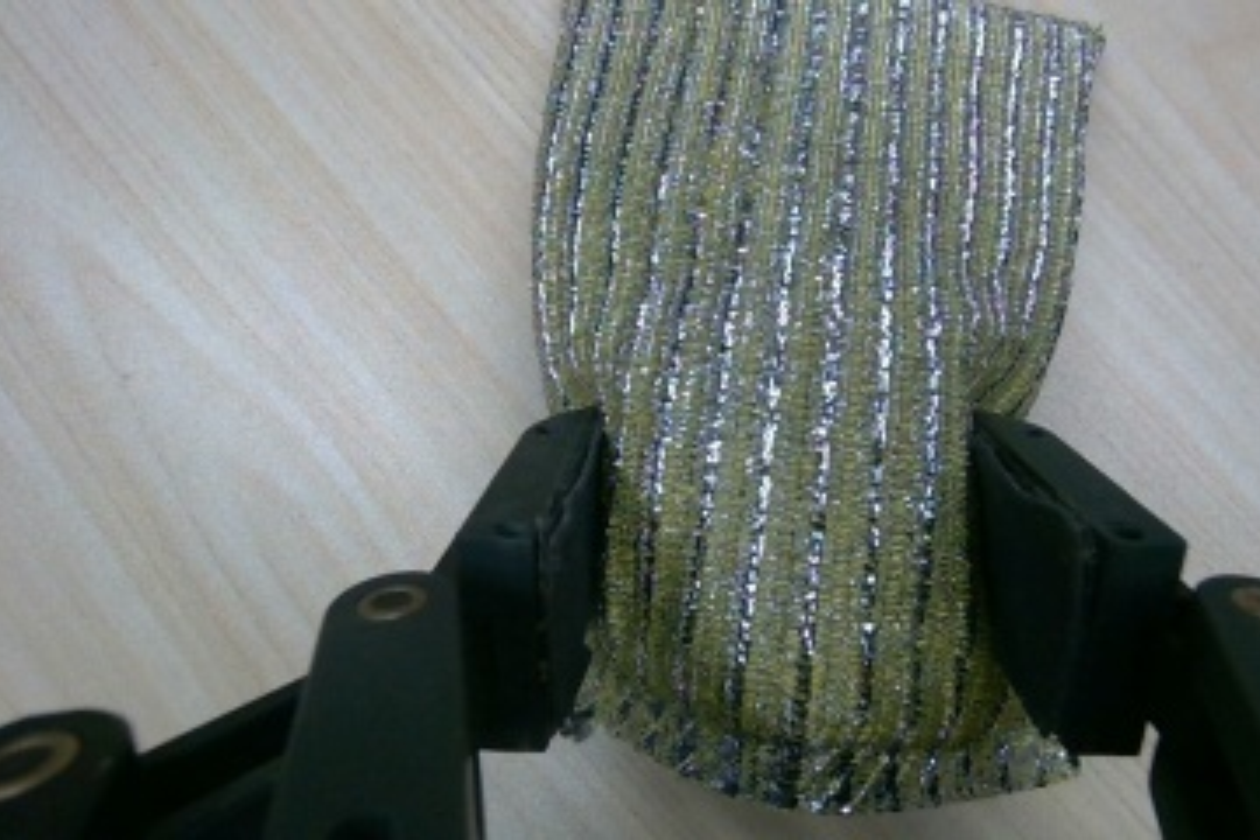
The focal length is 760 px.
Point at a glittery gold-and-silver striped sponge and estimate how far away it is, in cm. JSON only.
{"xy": [813, 159], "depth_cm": 9.8}
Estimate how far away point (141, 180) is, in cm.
13.4
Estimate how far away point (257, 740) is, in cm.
6.2
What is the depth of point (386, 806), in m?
0.048
